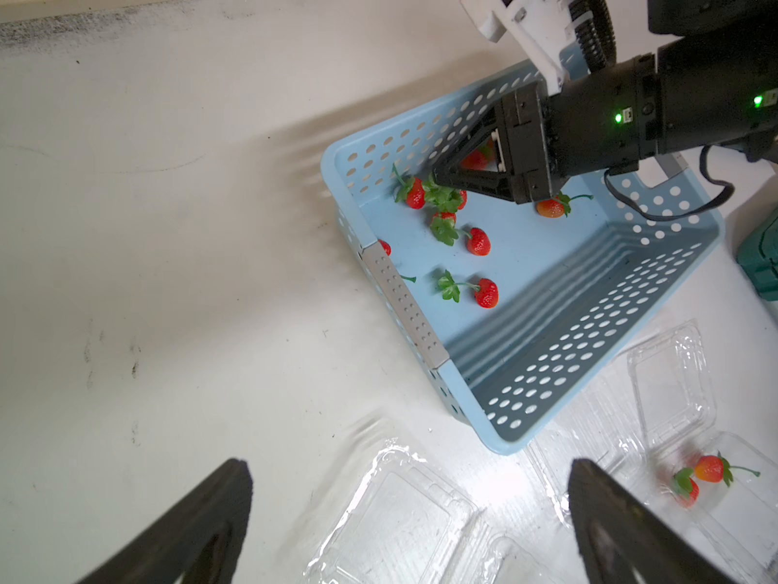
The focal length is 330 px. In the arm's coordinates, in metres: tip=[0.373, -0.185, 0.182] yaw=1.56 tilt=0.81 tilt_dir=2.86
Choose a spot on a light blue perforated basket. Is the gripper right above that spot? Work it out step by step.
Light blue perforated basket: at (584, 272)
Going straight down, the gripper lands at: (350, 428)
Error right in the image ≈ 0.232 m
Error up in the image ≈ 0.137 m
Image right, in the arm's axes = (cos(yaw), sin(yaw)) = (cos(1.56), sin(1.56)) = (0.011, 1.000)
Image up, in the arm's axes = (-sin(yaw), cos(yaw)) = (-1.000, 0.011)
Move = error right × image right + error up × image up = 0.232 × (0.011, 1.000) + 0.137 × (-1.000, 0.011) = (-0.134, 0.234) m
New position = tip + move = (0.373, -0.185) + (-0.134, 0.234) = (0.239, 0.049) m
Length of the move = √((-0.134)² + 0.234²) = 0.270 m
Lined up (within 0.02 m)? 0.270 ≥ 0.02, so no
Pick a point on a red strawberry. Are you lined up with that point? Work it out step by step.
Red strawberry: at (477, 244)
Going straight down, the gripper lands at: (350, 428)
Error right in the image ≈ 0.105 m
Error up in the image ≈ 0.145 m
Image right, in the arm's axes = (cos(yaw), sin(yaw)) = (cos(1.56), sin(1.56)) = (0.011, 1.000)
Image up, in the arm's axes = (-sin(yaw), cos(yaw)) = (-1.000, 0.011)
Move = error right × image right + error up × image up = 0.105 × (0.011, 1.000) + 0.145 × (-1.000, 0.011) = (-0.144, 0.107) m
New position = tip + move = (0.373, -0.185) + (-0.144, 0.107) = (0.229, -0.078) m
Length of the move = √((-0.144)² + 0.107²) = 0.179 m
Lined up (within 0.02 m)? 0.179 ≥ 0.02, so no
